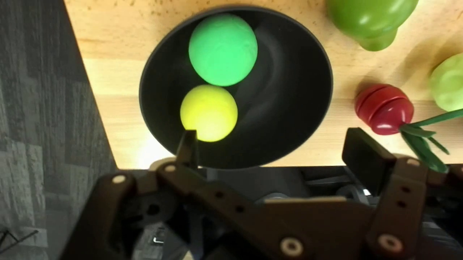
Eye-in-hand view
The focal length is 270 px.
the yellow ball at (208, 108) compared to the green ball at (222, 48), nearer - The green ball
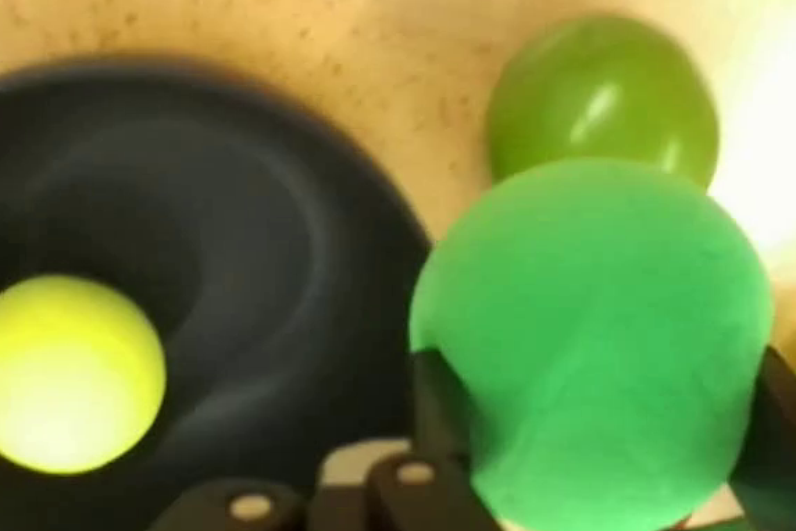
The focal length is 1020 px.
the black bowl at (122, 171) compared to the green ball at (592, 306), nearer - The green ball
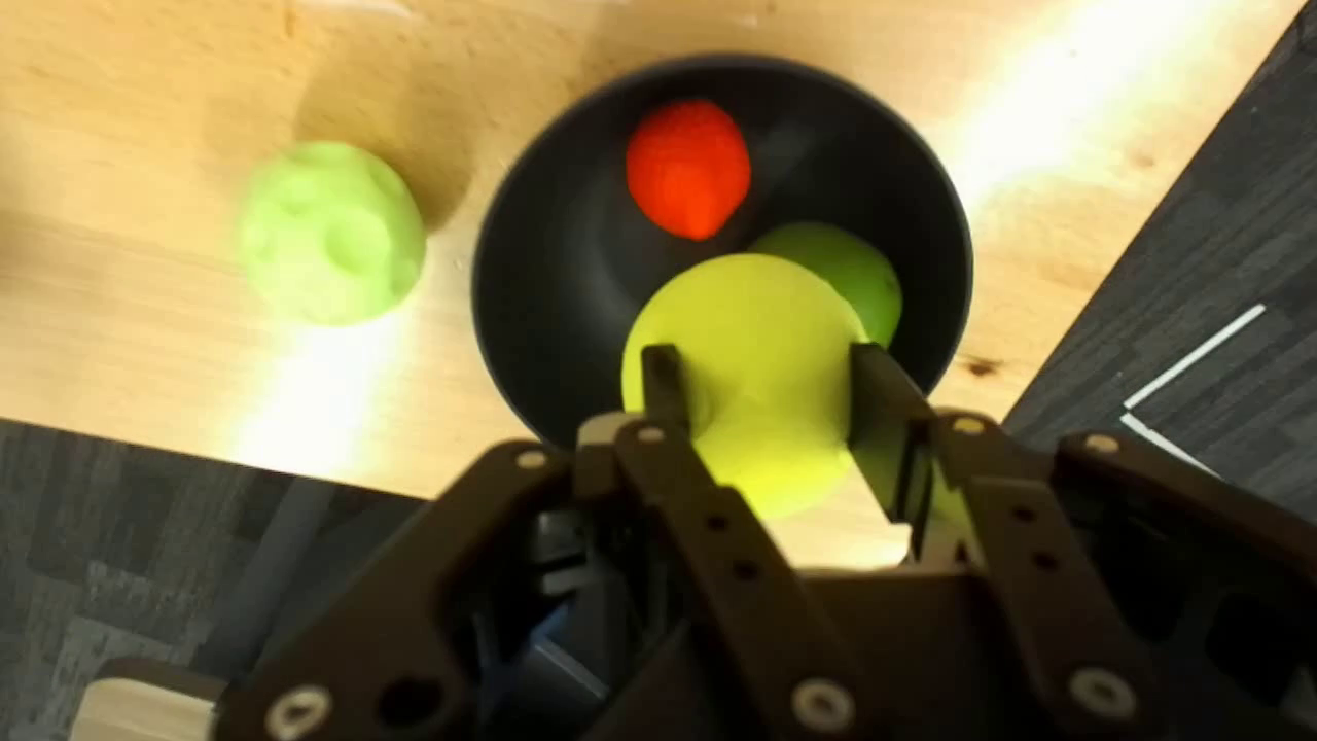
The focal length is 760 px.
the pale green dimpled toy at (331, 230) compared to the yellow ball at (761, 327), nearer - The yellow ball
